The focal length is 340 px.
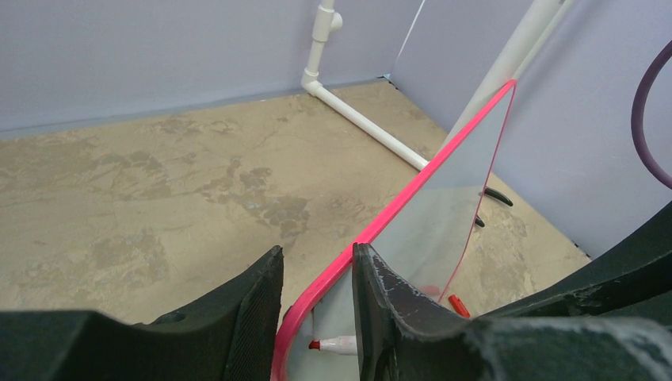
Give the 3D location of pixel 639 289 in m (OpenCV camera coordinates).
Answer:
(0.127, 0.041, 0.143)

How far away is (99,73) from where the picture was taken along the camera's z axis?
0.52 m

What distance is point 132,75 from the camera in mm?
554

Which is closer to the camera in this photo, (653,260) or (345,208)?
(653,260)

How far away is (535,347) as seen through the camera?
3.3cm

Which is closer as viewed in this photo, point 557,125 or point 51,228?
point 51,228

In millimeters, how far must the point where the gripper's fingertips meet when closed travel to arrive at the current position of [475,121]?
197

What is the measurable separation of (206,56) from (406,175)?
17.40 inches

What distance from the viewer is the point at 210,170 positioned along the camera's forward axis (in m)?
0.54

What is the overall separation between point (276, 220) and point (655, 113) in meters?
0.71

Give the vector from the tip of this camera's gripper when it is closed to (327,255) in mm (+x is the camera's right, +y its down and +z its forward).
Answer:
(-13, 68, 361)

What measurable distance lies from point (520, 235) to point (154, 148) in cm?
70.0

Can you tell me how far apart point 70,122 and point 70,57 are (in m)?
0.11

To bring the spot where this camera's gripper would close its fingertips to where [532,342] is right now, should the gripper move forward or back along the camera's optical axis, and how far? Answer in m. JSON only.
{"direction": "back", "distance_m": 0.115}

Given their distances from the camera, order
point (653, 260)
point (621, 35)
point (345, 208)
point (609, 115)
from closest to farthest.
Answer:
point (653, 260), point (345, 208), point (621, 35), point (609, 115)

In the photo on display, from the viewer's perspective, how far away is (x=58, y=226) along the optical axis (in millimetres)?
409

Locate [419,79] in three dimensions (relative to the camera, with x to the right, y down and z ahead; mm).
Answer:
(222, -322, 964)

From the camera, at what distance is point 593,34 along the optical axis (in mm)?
651

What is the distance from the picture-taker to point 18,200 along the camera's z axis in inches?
16.34

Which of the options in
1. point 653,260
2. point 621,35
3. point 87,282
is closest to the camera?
point 653,260

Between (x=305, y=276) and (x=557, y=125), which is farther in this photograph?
(x=557, y=125)

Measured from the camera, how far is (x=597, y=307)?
15.0cm

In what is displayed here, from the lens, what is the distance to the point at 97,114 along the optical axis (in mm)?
560

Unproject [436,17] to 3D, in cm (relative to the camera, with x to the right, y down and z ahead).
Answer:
(24.5, -45.5, 87.4)

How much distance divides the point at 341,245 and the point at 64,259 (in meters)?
0.35

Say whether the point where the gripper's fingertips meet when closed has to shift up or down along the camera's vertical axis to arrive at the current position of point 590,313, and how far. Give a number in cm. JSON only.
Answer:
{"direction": "down", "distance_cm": 3.0}

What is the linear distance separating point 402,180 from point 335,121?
0.659 ft
